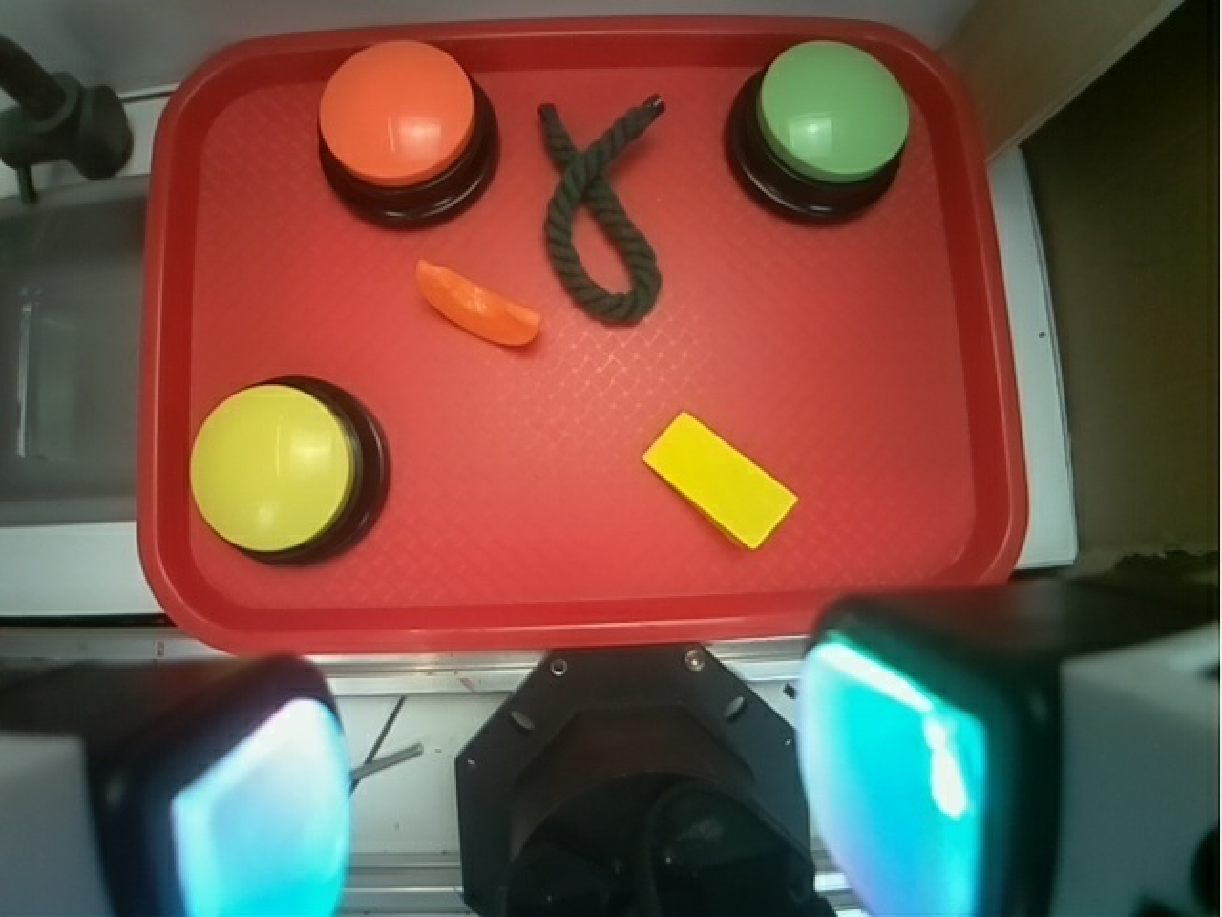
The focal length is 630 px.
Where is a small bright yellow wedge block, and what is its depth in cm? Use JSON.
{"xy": [745, 501], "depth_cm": 28.3}
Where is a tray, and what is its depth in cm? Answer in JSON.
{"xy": [842, 352], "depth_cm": 30.3}
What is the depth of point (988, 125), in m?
0.30
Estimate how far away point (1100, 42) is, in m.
0.22
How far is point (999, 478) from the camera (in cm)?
29.1
